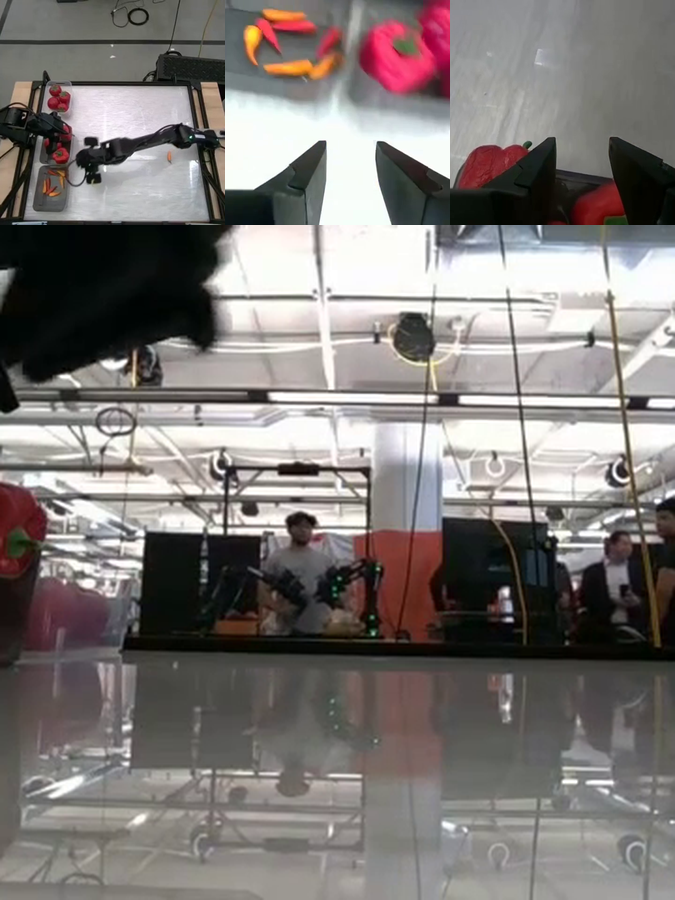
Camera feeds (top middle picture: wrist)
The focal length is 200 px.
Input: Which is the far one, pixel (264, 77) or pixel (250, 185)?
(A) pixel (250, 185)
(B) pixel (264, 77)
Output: B
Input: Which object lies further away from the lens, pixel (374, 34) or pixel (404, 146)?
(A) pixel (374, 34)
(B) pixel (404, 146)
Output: B
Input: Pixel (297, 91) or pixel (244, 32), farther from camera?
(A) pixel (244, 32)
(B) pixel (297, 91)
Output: A
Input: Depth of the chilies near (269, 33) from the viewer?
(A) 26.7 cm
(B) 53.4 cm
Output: A
